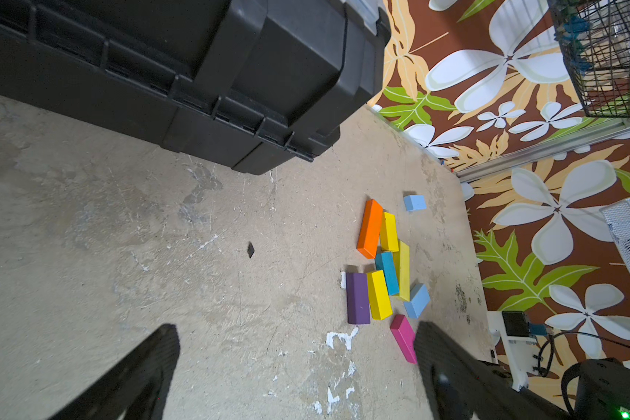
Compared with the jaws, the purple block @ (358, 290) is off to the right.
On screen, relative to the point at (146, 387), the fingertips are higher.
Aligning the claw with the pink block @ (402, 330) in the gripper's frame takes 15 centimetres to the right and 24 centimetres down.
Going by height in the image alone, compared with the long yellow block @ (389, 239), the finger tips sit lower.
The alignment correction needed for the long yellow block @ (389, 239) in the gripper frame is 15 centimetres to the right and 16 centimetres down.
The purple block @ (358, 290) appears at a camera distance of 33 centimetres.
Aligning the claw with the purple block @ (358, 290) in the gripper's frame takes 8 centimetres to the right and 17 centimetres down.
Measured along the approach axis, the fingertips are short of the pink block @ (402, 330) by 18 centimetres.
